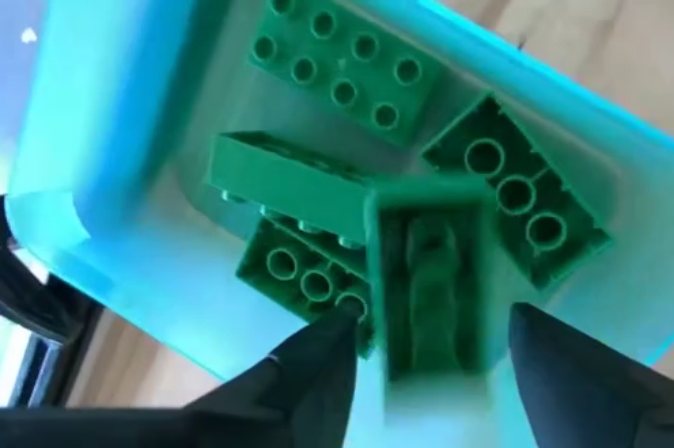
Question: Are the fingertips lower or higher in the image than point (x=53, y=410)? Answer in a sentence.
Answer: In the image, the fingertips appear higher than point (x=53, y=410).

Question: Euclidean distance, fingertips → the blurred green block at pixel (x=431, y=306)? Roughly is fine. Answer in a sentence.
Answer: Distance from the claw tips to the blurred green block at pixel (x=431, y=306) is estimated at 9 mm.

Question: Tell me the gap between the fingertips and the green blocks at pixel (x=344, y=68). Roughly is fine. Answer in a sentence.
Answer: The Euclidean distance from the gripper fingertips to the green blocks at pixel (x=344, y=68) is 94 mm.

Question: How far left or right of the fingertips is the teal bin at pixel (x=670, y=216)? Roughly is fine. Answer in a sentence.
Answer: Taken left-right from the claw, the teal bin at pixel (x=670, y=216) is located 87 mm right.

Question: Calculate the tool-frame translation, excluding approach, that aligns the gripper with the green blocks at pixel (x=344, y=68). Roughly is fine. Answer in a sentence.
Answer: The sideways and vertical offset from the gripper's axis to the green blocks at pixel (x=344, y=68) is 30 mm left and 62 mm up.

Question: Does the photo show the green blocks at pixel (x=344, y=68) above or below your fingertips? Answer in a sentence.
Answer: The green blocks at pixel (x=344, y=68) appears above the fingertips in the photo.

